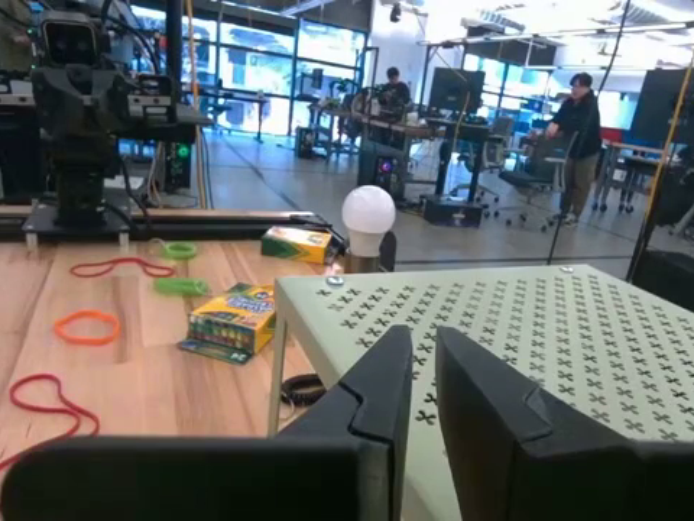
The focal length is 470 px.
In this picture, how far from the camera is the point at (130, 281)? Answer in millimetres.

579 millimetres

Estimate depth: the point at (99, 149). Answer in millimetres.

643 millimetres

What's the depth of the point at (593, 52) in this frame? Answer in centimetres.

442 centimetres

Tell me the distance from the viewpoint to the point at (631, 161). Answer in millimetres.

3623 millimetres

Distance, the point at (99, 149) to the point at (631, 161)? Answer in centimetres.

404 centimetres

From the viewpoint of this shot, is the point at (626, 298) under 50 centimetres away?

yes

